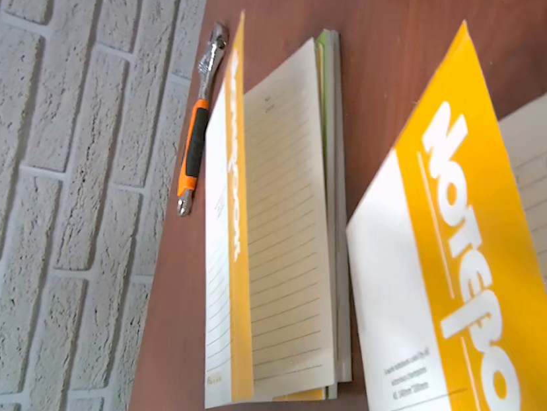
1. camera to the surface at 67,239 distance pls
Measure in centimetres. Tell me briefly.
Somewhere near 63.8 cm.
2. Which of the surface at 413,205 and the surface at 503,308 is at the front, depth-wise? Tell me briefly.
I'd say the surface at 503,308.
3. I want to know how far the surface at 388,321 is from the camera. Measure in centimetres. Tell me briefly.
Depth: 19.5 cm.
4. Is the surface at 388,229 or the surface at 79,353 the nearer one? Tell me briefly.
The surface at 388,229 is closest.
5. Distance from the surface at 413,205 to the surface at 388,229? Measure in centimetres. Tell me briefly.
About 2.6 cm apart.
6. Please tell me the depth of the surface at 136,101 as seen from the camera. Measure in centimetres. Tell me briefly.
66.4 cm, roughly.
